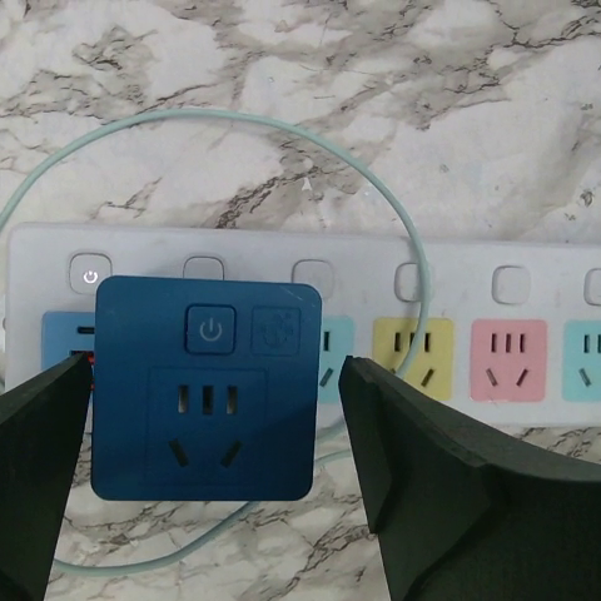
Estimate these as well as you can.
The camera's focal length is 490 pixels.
1. To get the teal outlet seen at 597,347 farther from the gripper, should someone slide it left or right in the camera image?
right
2. Reading the scene right to left like a line of text, which comes first, the pink outlet seen at 508,347 or the blue adapter seen at 205,369?
the pink outlet
3. Would the lens need a longer focus distance for the teal outlet seen at 597,347 than for the blue adapter seen at 205,369?
yes
4. To tow the teal outlet seen at 597,347 toward the nearer side edge of the picture, do you pull it right?
yes
5. If you extend the line from the blue adapter seen at 205,369 through the pink outlet seen at 508,347 beyond the pink outlet seen at 508,347, does it keep heading right or left horizontally?
right
